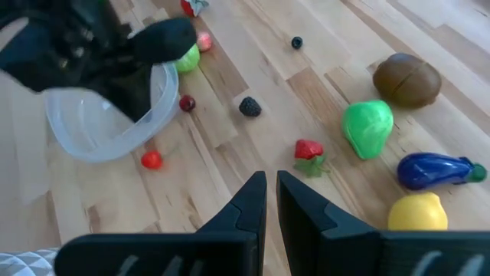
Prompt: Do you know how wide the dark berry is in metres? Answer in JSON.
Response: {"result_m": 0.027}

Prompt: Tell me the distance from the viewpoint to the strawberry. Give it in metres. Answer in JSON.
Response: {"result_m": 0.262}

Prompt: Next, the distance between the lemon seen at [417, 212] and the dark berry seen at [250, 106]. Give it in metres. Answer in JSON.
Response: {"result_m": 0.201}

